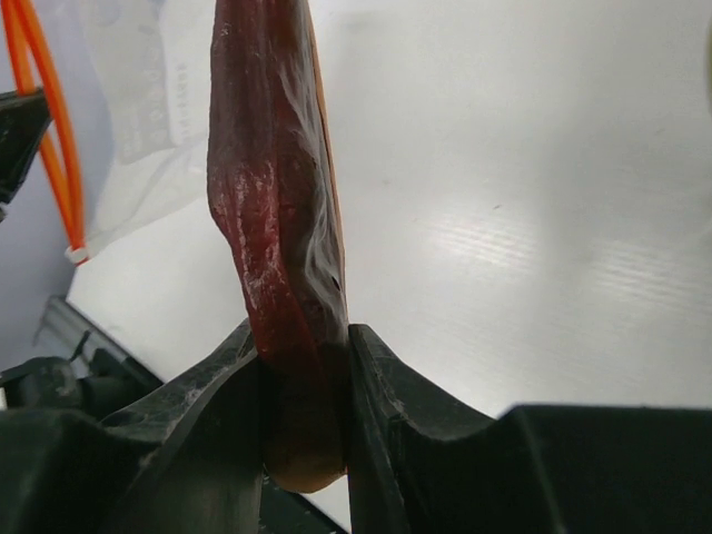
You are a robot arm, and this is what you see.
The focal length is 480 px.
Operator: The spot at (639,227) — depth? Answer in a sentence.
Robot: It's about 343 millimeters away.
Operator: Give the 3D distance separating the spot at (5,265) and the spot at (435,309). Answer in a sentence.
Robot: It comes to 676 millimeters.
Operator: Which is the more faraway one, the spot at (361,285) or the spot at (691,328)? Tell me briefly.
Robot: the spot at (361,285)
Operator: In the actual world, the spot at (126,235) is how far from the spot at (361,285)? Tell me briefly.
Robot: approx 417 millimeters
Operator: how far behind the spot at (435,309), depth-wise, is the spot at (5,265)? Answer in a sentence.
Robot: That's about 286 millimeters.
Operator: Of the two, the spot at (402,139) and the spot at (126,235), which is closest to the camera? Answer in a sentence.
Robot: The spot at (402,139) is closest.
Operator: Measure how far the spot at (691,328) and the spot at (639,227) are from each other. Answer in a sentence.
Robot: I get 72 millimeters.
